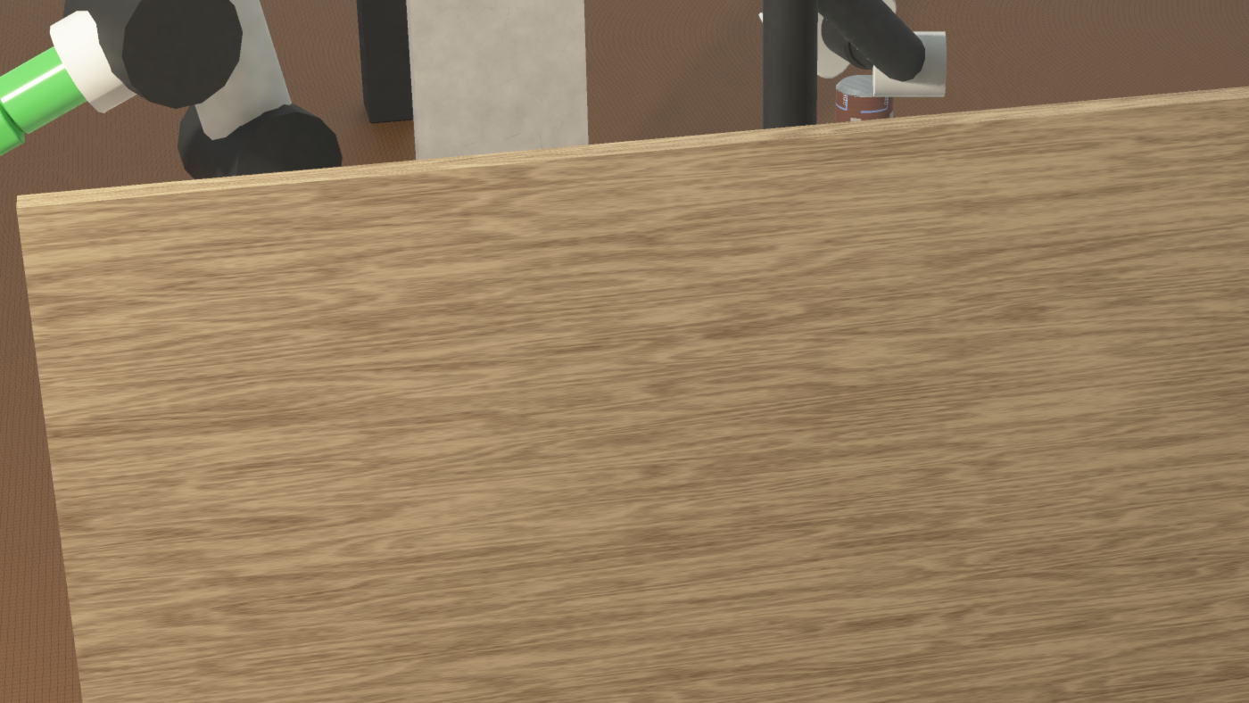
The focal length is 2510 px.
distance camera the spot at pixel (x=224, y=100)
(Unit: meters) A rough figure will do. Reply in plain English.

I'd say 2.2 m.

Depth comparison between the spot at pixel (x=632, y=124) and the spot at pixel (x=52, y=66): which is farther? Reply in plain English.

That would be the spot at pixel (x=632, y=124).

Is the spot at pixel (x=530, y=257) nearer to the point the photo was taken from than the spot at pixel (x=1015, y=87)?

yes

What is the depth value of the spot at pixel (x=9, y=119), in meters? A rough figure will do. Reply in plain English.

Around 2.0 m.

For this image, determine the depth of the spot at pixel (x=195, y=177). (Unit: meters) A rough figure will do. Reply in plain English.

About 2.2 m.

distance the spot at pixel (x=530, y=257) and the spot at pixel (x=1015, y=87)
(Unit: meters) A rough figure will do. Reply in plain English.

Estimated: 4.2 m.

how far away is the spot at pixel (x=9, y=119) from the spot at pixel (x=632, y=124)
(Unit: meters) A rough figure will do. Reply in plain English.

Looks like 3.4 m.

